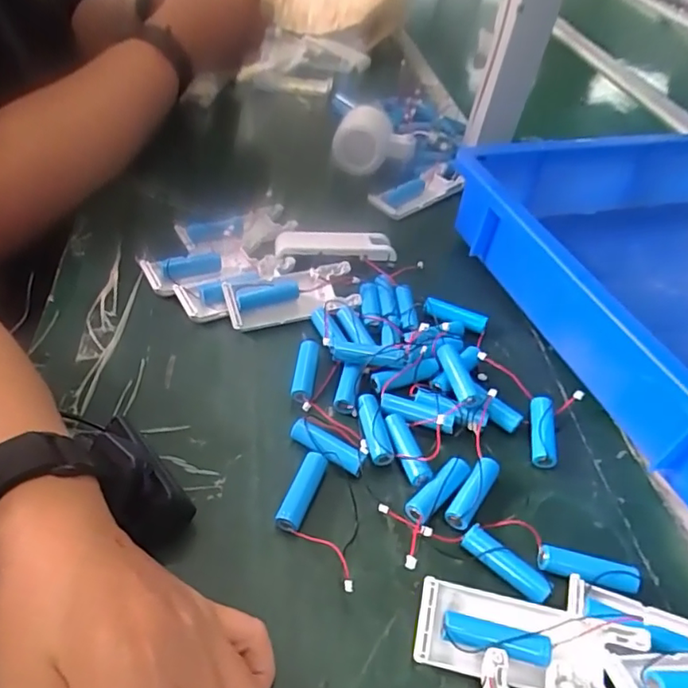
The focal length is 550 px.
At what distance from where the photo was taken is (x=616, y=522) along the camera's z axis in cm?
33.2

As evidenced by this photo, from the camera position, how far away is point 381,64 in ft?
2.691

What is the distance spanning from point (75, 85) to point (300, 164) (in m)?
0.348

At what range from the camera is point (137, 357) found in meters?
0.382

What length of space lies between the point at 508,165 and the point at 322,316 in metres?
0.222

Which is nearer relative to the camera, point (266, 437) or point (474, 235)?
point (266, 437)

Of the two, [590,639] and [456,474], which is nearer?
[590,639]

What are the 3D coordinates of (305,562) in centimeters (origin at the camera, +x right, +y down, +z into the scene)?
(-2.1, 11.7, 28.6)

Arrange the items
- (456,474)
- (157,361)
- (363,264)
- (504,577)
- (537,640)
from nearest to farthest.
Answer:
(537,640) < (504,577) < (456,474) < (157,361) < (363,264)

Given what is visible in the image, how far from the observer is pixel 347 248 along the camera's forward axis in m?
0.482

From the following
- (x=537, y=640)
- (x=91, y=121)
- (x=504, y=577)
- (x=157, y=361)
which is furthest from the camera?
(x=91, y=121)

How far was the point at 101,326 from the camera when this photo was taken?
397 millimetres

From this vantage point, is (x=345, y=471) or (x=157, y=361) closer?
(x=345, y=471)

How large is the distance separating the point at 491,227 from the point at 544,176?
0.103 m

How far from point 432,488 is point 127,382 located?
0.699 ft

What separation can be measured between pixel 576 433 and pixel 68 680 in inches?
12.96

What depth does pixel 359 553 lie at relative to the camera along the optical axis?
0.976ft

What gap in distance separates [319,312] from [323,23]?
601mm

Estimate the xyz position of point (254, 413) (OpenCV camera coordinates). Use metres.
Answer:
(-0.060, 0.047, 0.361)

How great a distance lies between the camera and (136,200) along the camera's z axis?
51.3cm

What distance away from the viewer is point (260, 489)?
318 mm

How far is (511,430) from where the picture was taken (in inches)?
14.60

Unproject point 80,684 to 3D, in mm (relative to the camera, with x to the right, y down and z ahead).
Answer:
(-90, 116, 175)
